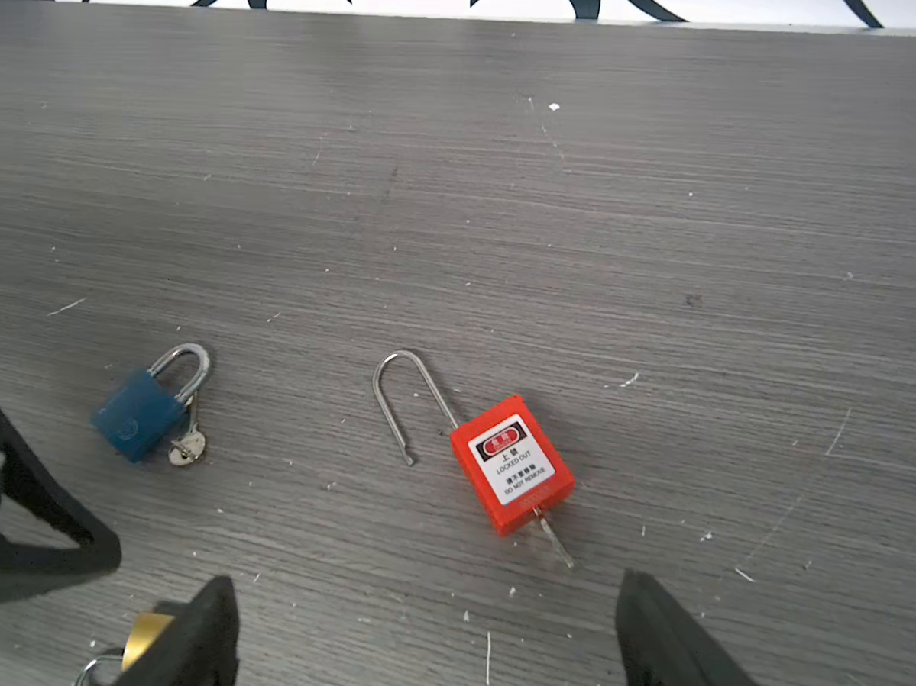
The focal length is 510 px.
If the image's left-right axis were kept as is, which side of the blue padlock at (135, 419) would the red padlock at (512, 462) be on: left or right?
Right
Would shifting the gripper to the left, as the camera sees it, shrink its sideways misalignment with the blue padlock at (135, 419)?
Yes
